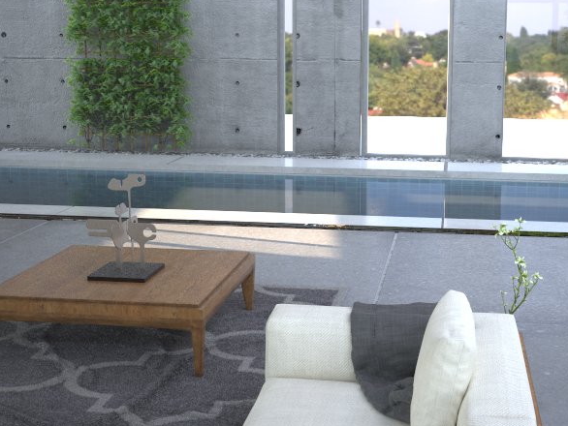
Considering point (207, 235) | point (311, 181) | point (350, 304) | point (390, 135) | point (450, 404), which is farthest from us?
point (390, 135)

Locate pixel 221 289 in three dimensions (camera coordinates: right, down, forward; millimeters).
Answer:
(-304, 371, 4309)

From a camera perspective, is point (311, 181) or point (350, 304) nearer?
point (350, 304)

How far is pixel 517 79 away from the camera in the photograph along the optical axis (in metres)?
10.7

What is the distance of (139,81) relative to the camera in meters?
11.4

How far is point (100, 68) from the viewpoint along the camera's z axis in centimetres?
1148

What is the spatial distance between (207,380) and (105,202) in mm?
4878

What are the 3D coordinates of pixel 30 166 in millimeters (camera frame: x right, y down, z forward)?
(-3160, -600, 11041)

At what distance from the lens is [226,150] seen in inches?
454

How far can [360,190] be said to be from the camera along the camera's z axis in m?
9.23

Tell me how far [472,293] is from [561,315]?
24.0 inches

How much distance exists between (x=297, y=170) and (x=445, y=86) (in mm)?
2265

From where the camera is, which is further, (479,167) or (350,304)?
(479,167)

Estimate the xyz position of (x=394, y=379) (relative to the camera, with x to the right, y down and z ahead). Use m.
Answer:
(0.41, 0.62, 3.23)

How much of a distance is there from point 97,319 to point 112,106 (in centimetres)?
771

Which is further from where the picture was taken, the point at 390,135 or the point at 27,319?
the point at 390,135

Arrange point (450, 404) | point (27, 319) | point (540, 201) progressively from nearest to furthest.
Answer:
point (450, 404) < point (27, 319) < point (540, 201)

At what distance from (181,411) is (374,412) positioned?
3.45ft

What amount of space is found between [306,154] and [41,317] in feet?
24.3

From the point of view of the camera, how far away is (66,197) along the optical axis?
29.3ft

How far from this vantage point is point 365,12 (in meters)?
10.8

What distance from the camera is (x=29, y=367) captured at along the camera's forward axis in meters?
4.24

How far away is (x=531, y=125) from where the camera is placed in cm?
1075
